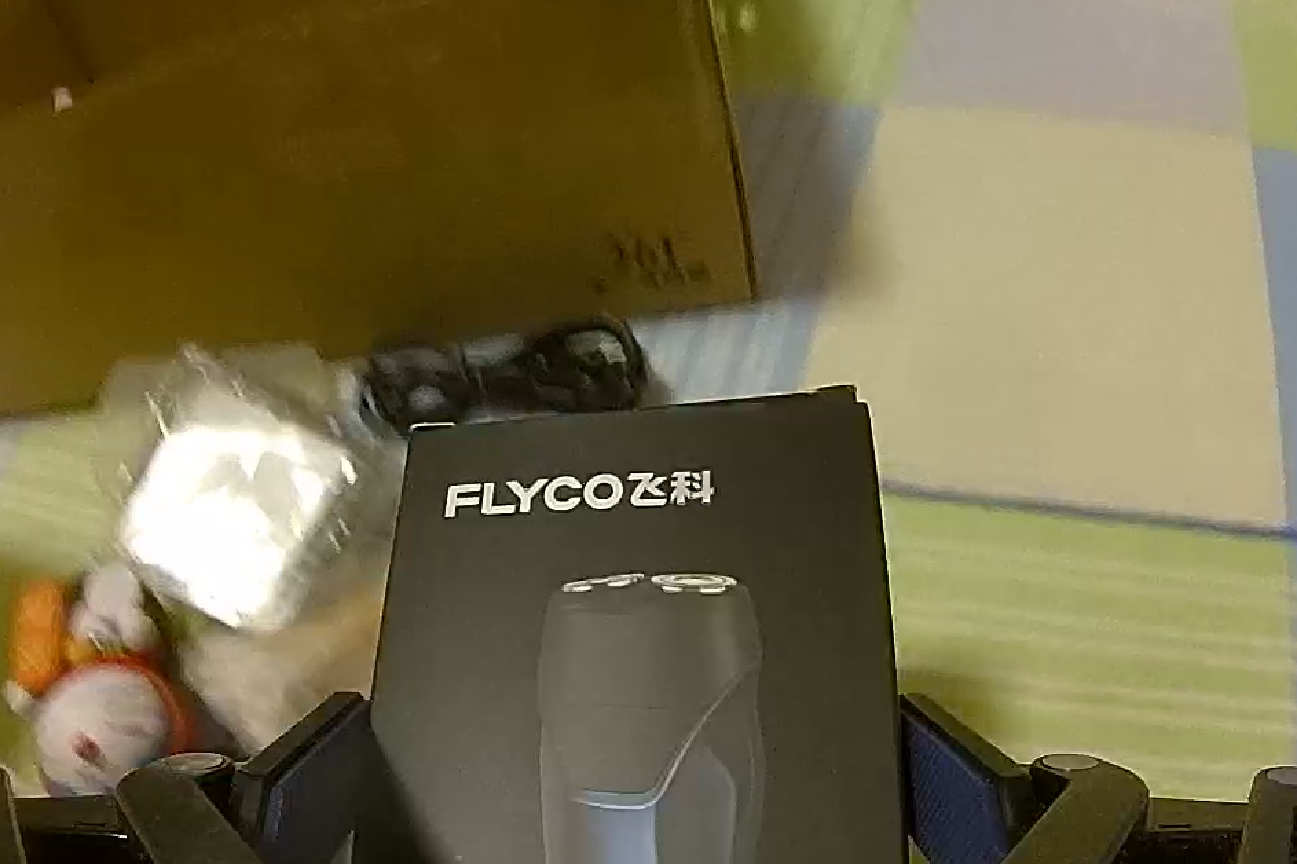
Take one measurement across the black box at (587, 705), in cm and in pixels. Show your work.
Real size ≈ 6.7 cm
Endpoints: (373, 705), (894, 705)
Apparent size = 894 - 373 = 521 px
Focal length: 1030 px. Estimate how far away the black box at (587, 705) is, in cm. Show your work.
Distance from the camera = focal length * real size / apparent size = 1030 * 6.7 / 521 = 13.2 cm
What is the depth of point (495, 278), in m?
0.307
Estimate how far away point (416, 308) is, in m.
0.317
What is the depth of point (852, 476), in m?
0.137
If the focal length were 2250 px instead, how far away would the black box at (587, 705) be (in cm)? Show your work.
Distance from the camera = focal length * real size / apparent size = 2250 * 6.7 / 521 = 28.9 cm
